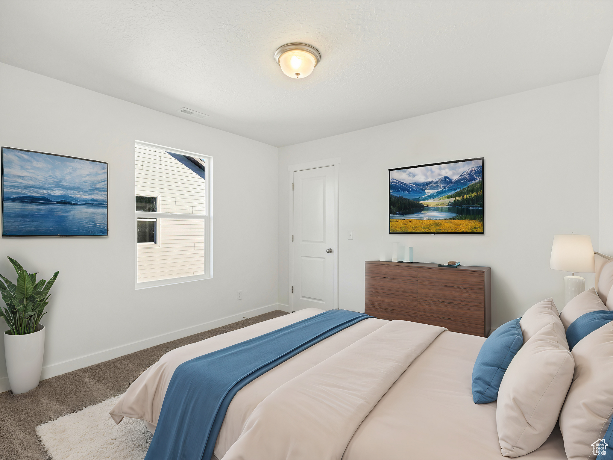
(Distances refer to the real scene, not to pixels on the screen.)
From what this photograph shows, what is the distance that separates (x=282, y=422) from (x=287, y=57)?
7.56 ft

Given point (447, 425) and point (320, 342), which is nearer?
point (447, 425)

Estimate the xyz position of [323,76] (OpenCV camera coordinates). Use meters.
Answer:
(0.15, -1.34, 2.71)

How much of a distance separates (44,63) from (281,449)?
327 cm

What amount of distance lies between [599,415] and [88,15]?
121 inches

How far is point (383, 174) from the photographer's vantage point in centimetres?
399

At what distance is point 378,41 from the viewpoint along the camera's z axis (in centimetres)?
222

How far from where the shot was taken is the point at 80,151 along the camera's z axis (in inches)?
115

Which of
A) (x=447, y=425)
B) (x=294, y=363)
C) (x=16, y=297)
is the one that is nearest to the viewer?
(x=447, y=425)

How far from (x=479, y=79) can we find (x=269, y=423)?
314 centimetres

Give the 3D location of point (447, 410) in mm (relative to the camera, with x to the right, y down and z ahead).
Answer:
(542, 694, 1195)

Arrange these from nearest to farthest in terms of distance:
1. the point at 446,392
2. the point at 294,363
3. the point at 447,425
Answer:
1. the point at 447,425
2. the point at 446,392
3. the point at 294,363

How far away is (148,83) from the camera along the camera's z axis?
2.83 m

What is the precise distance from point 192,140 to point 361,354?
333 cm

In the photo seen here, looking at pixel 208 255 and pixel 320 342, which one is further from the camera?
pixel 208 255

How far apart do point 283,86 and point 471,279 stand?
8.44 ft

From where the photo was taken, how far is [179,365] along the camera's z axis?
1630 mm

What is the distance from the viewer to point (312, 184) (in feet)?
15.3

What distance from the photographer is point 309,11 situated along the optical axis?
1.91m

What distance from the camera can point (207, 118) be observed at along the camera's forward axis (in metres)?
3.73

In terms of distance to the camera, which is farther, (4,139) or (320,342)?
(4,139)

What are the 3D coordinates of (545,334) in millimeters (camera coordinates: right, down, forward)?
(949, 413, 1233)

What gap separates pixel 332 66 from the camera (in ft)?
8.34
